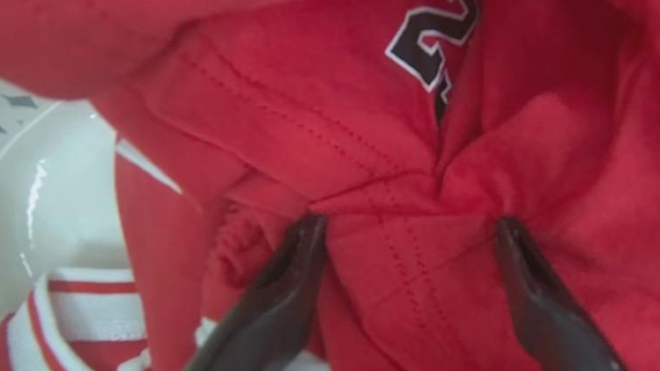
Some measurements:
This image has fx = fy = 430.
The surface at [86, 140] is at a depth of 15 cm.
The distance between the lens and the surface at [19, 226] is 14 cm.
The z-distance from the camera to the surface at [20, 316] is 13 cm.
